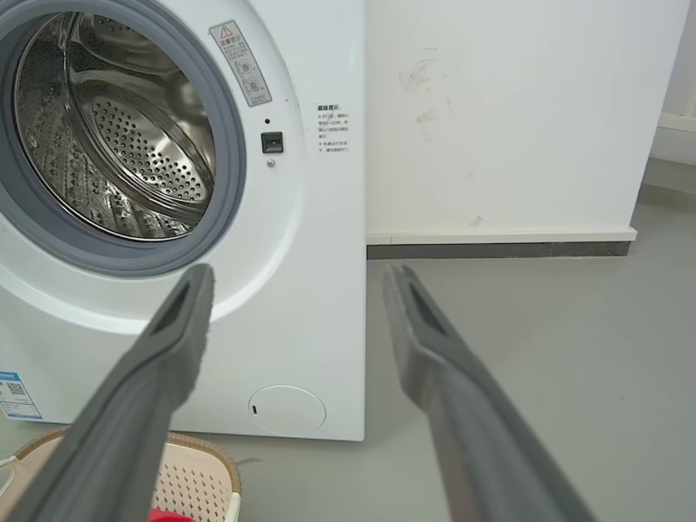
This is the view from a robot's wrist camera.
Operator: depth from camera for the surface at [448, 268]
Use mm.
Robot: I'd estimate 1152 mm.
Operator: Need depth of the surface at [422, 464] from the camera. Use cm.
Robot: The depth is 68 cm.
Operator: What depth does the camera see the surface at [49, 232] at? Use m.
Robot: That's 0.52 m.
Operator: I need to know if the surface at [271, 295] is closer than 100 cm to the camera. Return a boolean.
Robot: true
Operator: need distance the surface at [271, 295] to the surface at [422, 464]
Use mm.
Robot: Roughly 366 mm in a straight line.
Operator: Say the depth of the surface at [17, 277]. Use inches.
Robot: The depth is 21 in.
